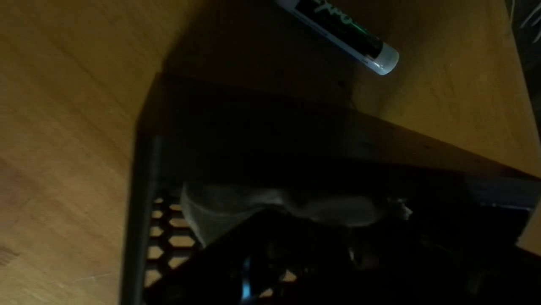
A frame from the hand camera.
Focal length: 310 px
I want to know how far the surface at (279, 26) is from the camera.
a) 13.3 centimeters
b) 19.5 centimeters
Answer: b
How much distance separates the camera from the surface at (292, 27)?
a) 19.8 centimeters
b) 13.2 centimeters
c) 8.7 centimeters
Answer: a
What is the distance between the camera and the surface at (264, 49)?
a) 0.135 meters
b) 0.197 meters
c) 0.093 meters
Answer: b
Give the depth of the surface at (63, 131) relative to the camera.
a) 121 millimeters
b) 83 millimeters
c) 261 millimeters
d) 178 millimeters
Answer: d
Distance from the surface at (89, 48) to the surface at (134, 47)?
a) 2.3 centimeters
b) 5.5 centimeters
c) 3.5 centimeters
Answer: a
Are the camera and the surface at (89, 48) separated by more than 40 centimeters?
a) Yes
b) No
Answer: b
